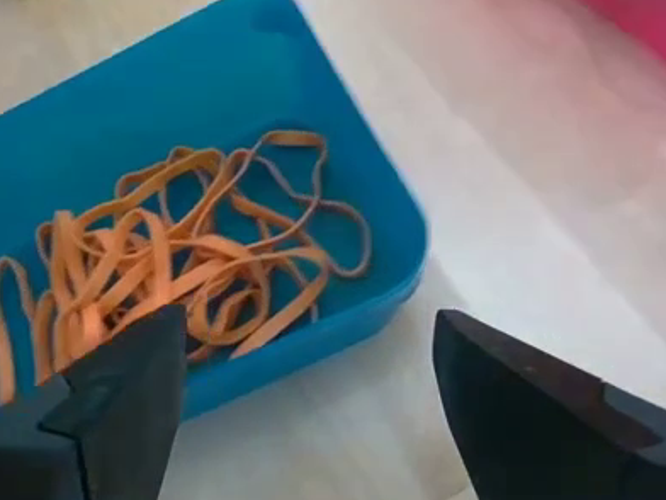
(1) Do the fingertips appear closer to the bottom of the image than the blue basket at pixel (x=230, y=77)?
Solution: Yes.
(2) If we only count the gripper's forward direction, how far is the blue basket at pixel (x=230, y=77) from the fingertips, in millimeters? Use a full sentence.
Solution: Ignoring sideways offset, the blue basket at pixel (x=230, y=77) is ahead of the fingertips along the gripper's axis by 140 mm.
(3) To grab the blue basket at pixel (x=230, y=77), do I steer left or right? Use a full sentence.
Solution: The blue basket at pixel (x=230, y=77) is positioned to the gripper's left.
